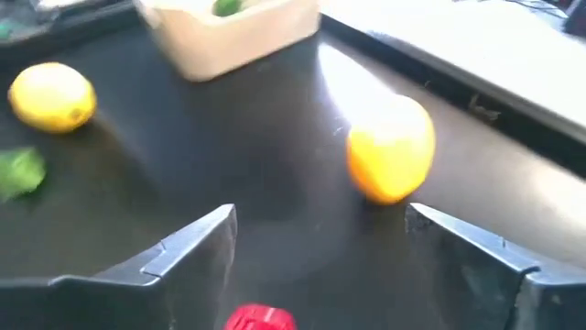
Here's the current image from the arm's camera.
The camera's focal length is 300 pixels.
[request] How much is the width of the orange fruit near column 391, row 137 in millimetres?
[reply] 66mm
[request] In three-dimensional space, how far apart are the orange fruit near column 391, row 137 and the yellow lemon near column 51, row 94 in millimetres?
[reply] 270mm
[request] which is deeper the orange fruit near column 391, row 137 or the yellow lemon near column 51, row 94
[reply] the yellow lemon
